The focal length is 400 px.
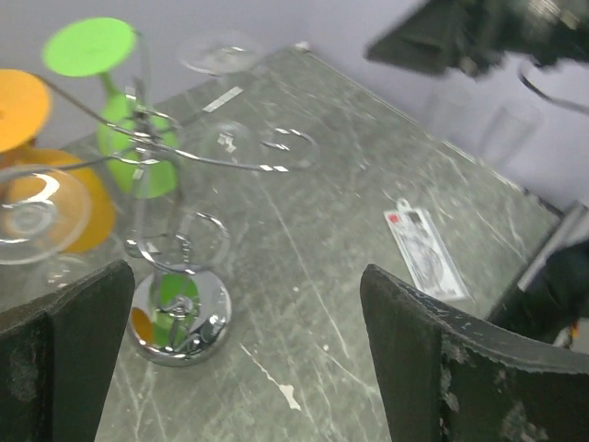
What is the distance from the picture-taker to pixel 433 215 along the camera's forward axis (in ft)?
2.378

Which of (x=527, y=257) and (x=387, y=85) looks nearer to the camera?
(x=527, y=257)

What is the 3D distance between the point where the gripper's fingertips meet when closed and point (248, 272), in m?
0.455

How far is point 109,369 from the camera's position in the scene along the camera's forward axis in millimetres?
121

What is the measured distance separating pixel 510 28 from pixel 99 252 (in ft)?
1.835

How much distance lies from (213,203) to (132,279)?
1.731ft

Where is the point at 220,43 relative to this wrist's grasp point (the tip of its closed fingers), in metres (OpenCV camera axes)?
(-0.046, -0.172, 0.193)

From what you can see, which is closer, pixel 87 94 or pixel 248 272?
pixel 248 272

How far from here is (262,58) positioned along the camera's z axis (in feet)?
3.104

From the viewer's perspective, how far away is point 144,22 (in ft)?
2.189

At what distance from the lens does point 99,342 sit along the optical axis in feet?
0.374

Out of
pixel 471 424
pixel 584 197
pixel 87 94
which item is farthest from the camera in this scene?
pixel 584 197

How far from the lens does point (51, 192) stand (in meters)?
0.226

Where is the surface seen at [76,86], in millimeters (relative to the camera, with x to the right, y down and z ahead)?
(-371, -230, 645)

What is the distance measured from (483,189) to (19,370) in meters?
0.827

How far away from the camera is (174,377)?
489 millimetres

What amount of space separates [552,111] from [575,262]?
1.125ft

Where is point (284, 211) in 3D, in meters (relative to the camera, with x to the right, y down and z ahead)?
(-0.018, -0.017, 0.677)

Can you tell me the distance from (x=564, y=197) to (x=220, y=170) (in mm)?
664

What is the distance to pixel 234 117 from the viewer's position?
2.636 feet

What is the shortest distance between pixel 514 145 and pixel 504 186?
8.7cm

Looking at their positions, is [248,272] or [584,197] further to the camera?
[584,197]

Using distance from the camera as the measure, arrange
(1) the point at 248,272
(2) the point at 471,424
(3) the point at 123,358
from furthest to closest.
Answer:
(1) the point at 248,272 → (3) the point at 123,358 → (2) the point at 471,424

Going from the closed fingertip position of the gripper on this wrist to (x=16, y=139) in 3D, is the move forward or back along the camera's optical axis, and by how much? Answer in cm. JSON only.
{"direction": "forward", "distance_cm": 10.3}

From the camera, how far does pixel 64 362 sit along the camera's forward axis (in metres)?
0.093

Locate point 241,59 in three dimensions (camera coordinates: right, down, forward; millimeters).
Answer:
(-45, -137, 334)

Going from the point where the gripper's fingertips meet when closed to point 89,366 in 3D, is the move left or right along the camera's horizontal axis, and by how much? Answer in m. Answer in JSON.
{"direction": "left", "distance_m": 0.040}
